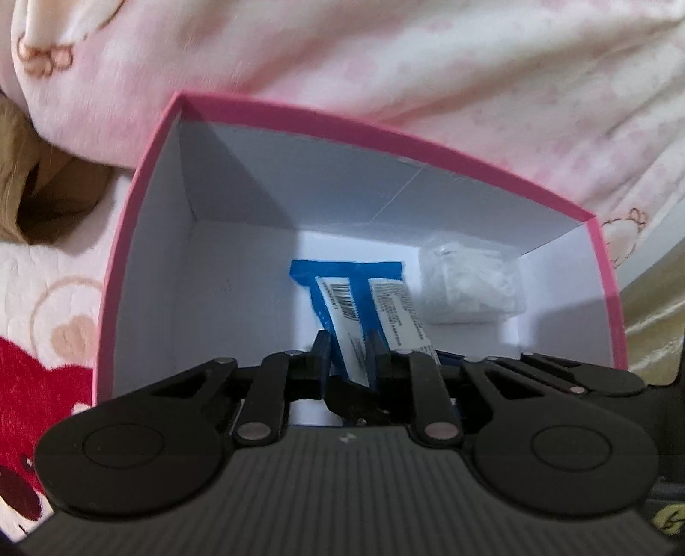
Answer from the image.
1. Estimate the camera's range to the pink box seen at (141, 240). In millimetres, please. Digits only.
97
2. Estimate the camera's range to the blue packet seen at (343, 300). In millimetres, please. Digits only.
162
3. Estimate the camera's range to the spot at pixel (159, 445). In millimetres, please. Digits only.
50
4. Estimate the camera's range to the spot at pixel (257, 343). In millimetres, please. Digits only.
184
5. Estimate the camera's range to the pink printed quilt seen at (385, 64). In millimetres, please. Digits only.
137
